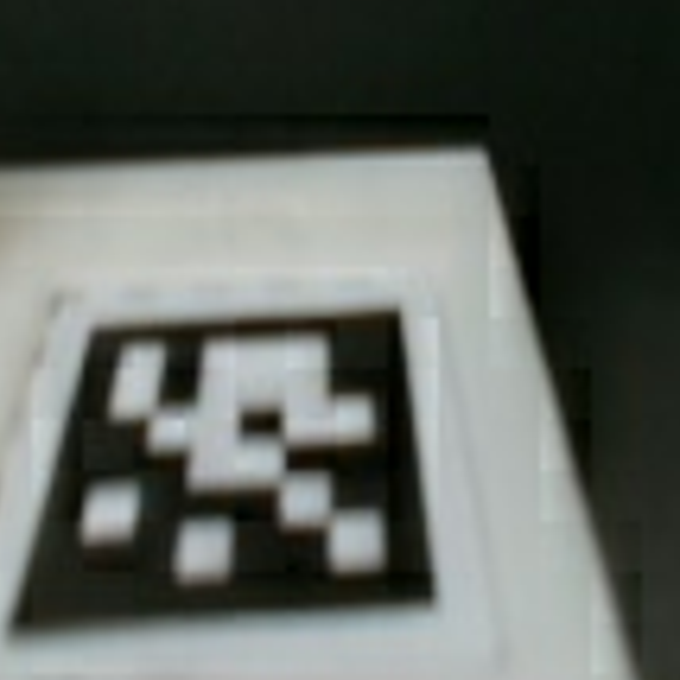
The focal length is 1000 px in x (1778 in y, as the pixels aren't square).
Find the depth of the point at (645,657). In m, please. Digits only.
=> 0.097
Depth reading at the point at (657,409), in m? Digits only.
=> 0.092
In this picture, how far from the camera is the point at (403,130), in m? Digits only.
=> 0.088
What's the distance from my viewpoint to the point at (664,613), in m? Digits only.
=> 0.096
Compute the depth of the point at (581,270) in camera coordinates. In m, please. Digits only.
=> 0.089
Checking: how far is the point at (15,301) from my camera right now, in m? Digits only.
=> 0.080
